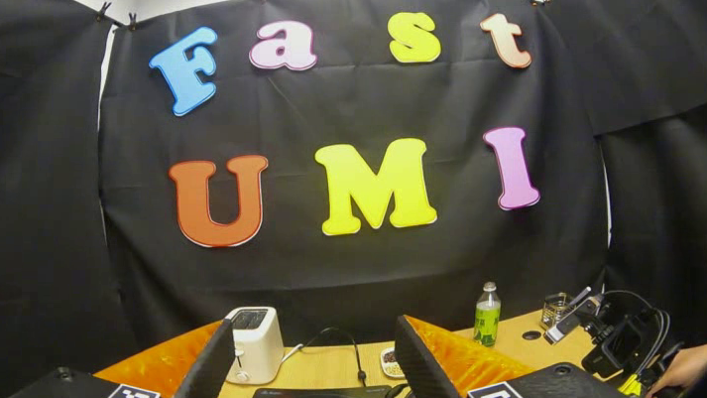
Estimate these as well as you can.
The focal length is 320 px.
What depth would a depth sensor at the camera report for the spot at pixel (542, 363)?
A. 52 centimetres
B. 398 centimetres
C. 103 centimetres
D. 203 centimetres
A.
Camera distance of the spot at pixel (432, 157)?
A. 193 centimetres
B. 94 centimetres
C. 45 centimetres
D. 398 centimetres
B.
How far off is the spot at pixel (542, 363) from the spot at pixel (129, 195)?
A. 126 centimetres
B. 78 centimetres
A.
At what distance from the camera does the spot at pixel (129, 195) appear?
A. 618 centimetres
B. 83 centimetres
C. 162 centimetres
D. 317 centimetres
B.
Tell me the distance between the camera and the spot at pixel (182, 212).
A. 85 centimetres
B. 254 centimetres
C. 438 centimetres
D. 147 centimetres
A.
